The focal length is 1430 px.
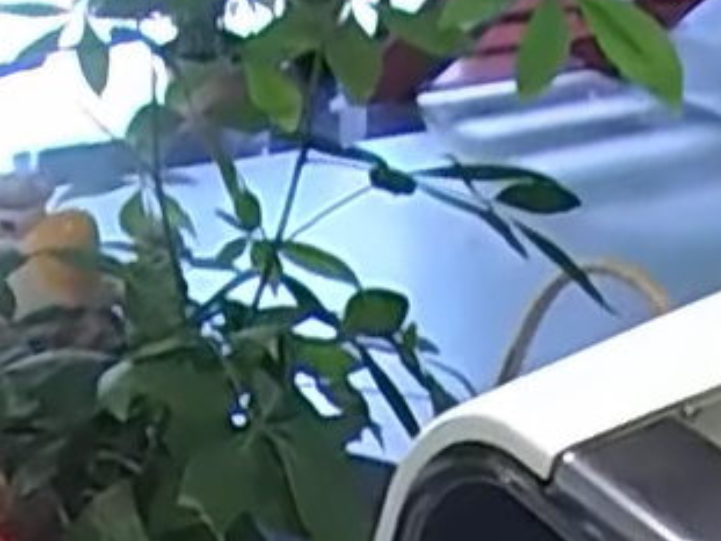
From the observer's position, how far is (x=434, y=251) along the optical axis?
830 millimetres

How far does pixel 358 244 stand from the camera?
80.4cm

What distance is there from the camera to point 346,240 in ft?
2.613

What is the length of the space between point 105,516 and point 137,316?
0.445 ft

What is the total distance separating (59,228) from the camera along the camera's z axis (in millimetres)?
934

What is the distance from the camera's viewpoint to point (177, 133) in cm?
88.9

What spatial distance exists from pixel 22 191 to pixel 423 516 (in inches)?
29.22

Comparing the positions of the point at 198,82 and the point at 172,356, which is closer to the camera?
the point at 172,356

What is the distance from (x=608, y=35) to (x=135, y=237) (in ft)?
1.031

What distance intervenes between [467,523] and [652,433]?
0.042 m

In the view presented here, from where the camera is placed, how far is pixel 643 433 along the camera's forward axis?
249mm

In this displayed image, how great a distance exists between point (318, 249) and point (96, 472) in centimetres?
17.3

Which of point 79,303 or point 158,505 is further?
point 79,303

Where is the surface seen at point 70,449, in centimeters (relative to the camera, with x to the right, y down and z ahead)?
(-16.1, 9.8, 79.8)

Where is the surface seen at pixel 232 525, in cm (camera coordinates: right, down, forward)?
(-6.2, 12.3, 70.3)

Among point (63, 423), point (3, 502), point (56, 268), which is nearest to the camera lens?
point (63, 423)

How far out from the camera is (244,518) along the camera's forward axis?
0.704 m

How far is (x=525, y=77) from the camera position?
833 millimetres

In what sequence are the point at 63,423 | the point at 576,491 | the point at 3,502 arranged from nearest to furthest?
the point at 576,491 → the point at 63,423 → the point at 3,502

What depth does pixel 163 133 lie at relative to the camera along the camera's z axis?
0.888 m

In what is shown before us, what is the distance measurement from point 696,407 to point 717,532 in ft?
0.071

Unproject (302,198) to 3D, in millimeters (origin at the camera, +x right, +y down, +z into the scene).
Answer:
(-31, -39, 765)

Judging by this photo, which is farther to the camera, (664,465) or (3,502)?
(3,502)
